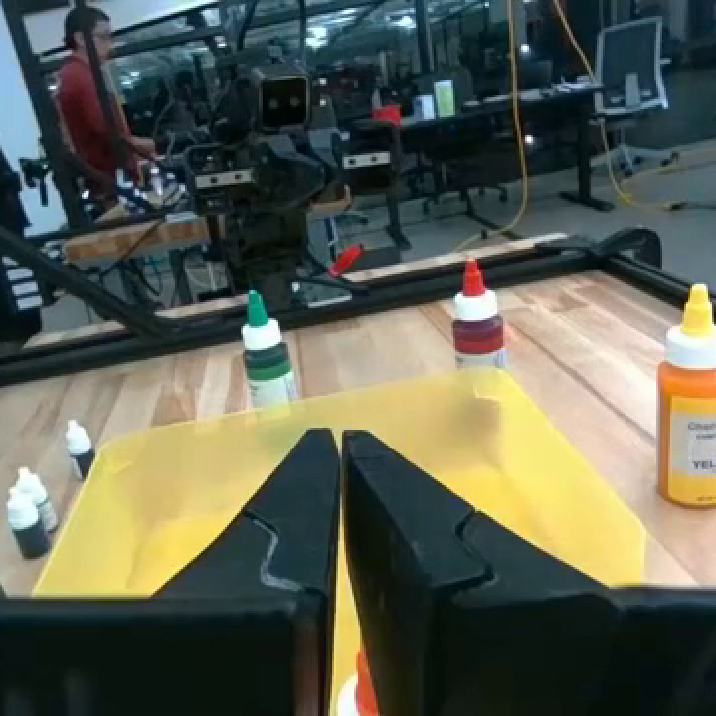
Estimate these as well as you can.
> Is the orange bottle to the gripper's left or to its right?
Right.
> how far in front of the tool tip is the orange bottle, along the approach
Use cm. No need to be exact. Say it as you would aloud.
Twenty centimetres.
